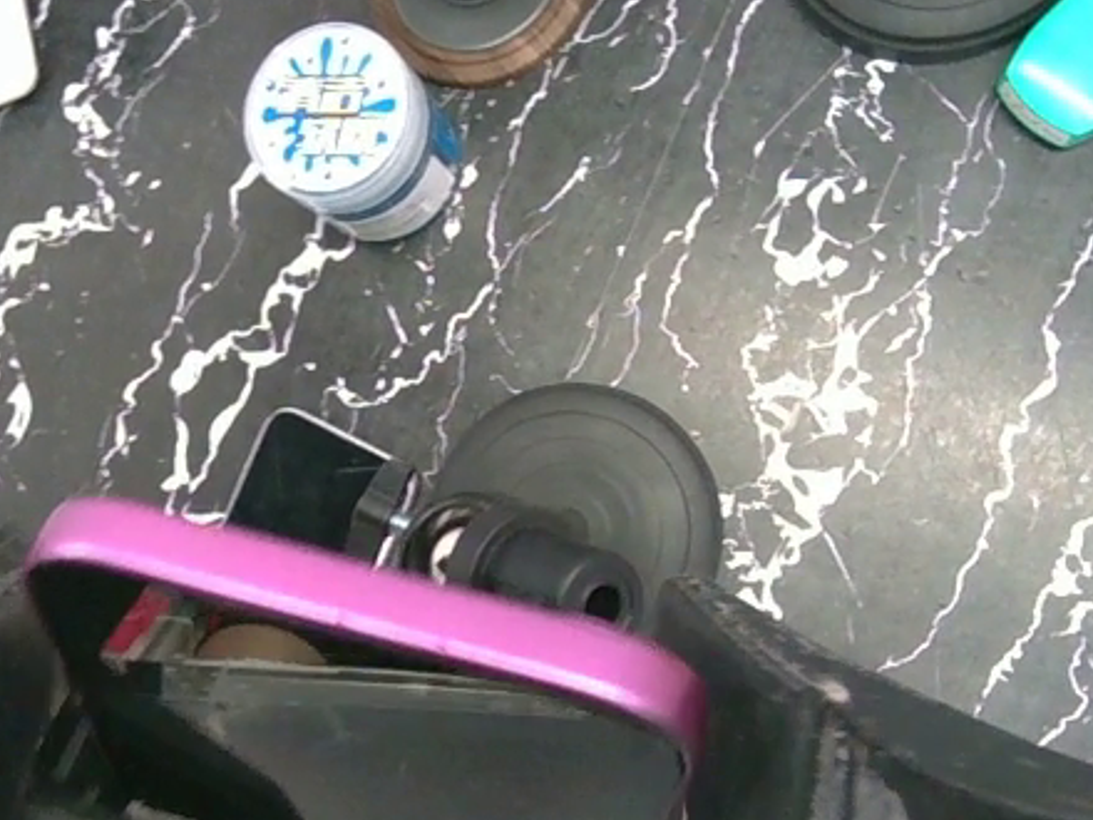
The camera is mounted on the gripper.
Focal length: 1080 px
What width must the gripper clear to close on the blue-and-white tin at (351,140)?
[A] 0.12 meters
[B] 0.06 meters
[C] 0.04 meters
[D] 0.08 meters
[D] 0.08 meters

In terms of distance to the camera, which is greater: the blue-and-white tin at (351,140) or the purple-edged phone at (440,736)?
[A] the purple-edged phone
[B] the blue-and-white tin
[B] the blue-and-white tin

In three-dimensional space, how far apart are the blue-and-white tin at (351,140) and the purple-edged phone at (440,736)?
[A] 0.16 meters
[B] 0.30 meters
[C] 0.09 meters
[B] 0.30 meters

